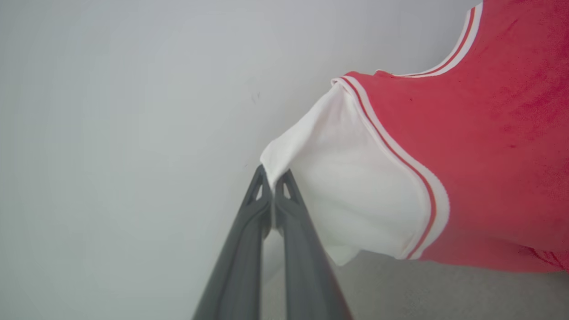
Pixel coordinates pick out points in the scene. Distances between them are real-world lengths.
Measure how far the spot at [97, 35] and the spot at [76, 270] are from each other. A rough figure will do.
Approximately 45 cm.

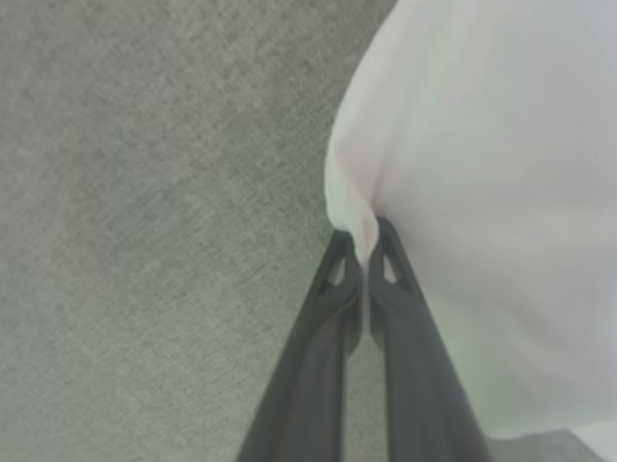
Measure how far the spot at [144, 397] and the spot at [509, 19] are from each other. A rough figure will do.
Approximately 16 cm.

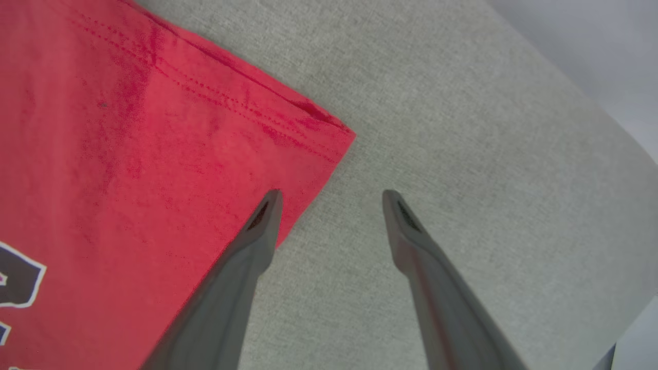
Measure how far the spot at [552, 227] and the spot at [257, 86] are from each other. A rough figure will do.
Approximately 25 cm.

